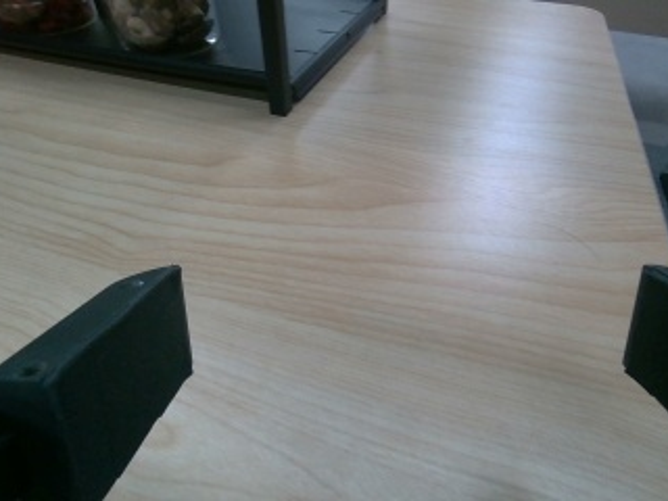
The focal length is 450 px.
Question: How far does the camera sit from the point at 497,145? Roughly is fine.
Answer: 9 in

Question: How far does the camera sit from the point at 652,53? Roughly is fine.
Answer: 77 in

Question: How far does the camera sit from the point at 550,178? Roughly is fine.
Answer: 8 in

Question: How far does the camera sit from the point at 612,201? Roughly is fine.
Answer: 8 in

